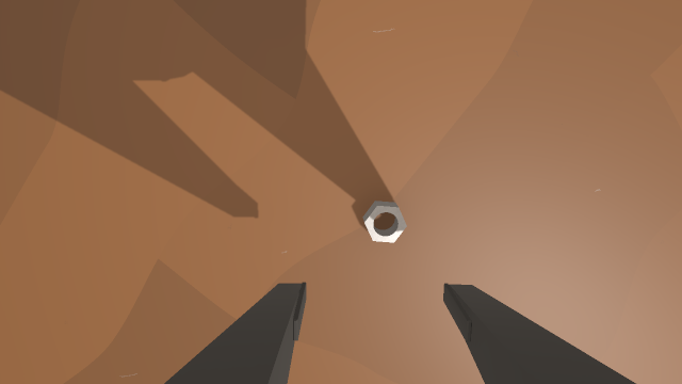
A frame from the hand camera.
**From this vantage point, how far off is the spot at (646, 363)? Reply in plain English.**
About 16.0cm from the camera.

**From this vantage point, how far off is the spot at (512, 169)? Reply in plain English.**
About 13.9cm from the camera.

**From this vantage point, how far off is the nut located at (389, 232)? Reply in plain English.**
About 14.0cm from the camera.

